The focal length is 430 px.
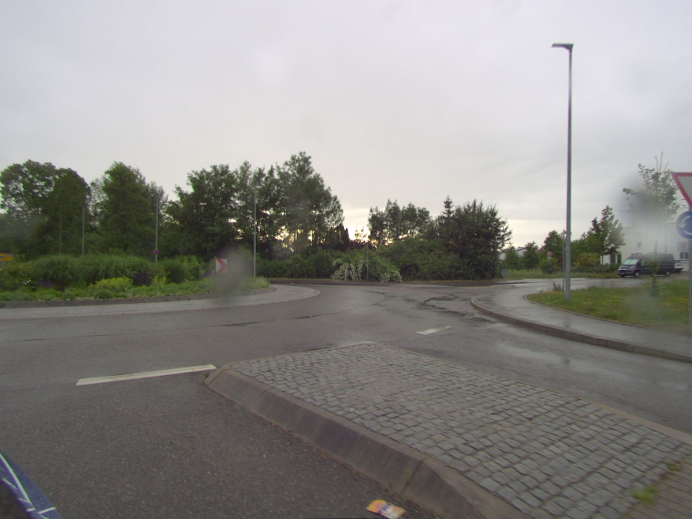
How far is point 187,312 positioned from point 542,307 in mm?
10488

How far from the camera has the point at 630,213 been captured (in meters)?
16.3

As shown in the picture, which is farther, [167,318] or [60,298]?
[60,298]

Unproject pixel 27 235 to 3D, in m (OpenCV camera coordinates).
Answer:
(-56.30, -4.11, 77.46)

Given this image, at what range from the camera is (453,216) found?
4521 centimetres

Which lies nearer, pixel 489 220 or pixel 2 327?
pixel 2 327

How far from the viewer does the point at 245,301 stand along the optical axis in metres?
14.5

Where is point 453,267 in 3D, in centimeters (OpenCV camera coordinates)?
(1008, 71, 4003)

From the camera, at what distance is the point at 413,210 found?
50.5 metres

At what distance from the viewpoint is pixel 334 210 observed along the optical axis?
2110 inches

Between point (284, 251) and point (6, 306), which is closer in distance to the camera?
point (6, 306)

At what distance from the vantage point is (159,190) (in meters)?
79.3

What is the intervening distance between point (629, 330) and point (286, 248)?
33.2 m

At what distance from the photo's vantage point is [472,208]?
4400 cm

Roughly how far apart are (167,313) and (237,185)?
113ft

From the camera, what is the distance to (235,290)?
16064 millimetres

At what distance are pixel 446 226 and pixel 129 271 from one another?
110 ft

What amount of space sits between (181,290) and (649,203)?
17.8 metres

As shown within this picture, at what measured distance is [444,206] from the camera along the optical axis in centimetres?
4485

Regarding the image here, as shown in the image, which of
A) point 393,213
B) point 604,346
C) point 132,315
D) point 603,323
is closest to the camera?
point 604,346

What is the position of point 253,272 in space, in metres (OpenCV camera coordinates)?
(-7.95, 1.10, 37.35)

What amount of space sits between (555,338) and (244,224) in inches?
1365

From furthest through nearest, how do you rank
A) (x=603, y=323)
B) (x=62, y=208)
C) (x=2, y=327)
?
(x=62, y=208)
(x=603, y=323)
(x=2, y=327)
